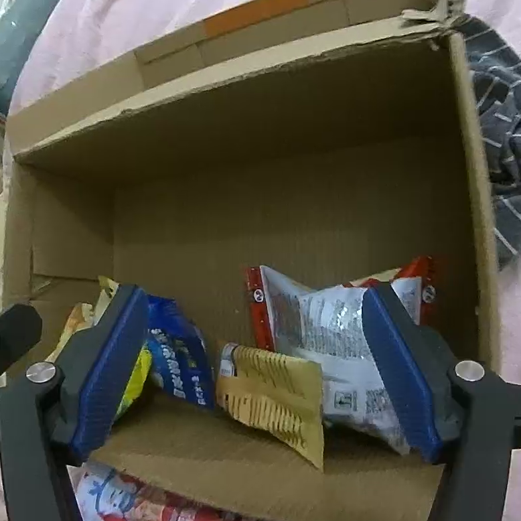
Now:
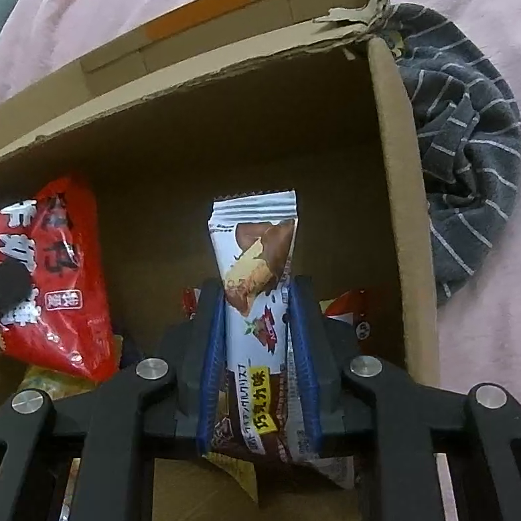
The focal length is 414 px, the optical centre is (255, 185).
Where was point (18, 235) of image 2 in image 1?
moved
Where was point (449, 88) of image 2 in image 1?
[494, 88]
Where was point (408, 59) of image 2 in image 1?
hidden
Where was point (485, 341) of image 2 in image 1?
out of view
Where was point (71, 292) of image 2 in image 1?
moved
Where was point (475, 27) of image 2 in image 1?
[513, 36]
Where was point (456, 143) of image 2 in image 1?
[502, 136]
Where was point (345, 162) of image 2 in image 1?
[404, 150]
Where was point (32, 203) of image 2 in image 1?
moved
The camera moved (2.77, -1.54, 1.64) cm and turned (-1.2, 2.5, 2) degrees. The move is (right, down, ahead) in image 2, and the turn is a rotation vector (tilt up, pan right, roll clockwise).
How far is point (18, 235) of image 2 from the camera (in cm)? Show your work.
In image 1: it moved, so can't triangulate
Depth ≈ 18.2 cm
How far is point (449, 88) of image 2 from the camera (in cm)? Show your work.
In image 1: (494, 88)
Lens distortion: too large to triangulate
Depth ≈ 20.1 cm
